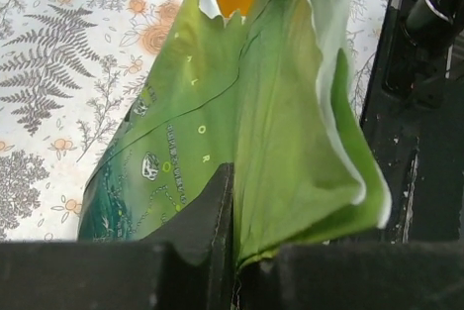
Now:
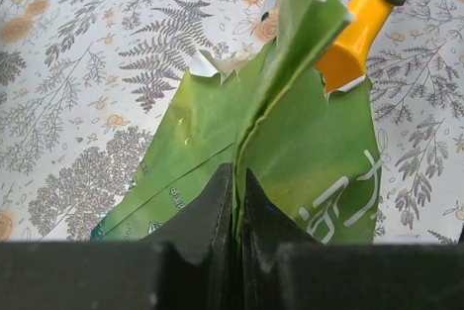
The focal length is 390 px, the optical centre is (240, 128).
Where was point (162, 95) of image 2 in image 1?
[48, 115]
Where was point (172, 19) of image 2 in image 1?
[51, 28]
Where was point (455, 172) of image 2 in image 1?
hidden
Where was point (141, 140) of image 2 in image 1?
[30, 165]
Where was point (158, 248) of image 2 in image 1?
on the gripper
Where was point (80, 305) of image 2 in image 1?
on the gripper
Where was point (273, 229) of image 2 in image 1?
on the gripper
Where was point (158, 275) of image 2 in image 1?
on the gripper
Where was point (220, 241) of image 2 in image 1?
on the gripper
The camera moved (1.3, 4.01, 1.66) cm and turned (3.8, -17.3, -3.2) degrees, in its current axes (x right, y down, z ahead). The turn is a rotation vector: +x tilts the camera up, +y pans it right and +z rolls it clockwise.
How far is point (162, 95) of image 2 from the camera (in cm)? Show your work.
Match in image 1: (48, 115)
Lens distortion: small
Without the rotation = (48, 115) rotated by (-3.8, 17.3, 3.2) degrees = (179, 134)
Disparity in y = 134 − 95 = 39 px
Pixels from centre = 134 − 128 = 6 px
Depth = (focal length × move down − pixels from centre × move ahead) / disparity = (390 × 4.01 − 6 × 1.66) / 39 = (1563.9 − 9.96) / 39 = 1553.94 / 39 = 39.8 cm
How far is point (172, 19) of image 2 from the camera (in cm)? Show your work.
Match in image 1: (51, 28)
Lens distortion: small
Without the rotation = (51, 28) rotated by (-3.8, 17.3, 3.2) degrees = (187, 57)
Disparity in y = 57 − 19 = 38 px
Pixels from centre = 57 − 128 = -71 px
Depth = (focal length × move down − pixels from centre × move ahead) / disparity = (390 × 4.01 − (-71) × 1.66) / 38 = (1563.9 − (-117.86)) / 38 = 1681.76 / 38 = 44.3 cm
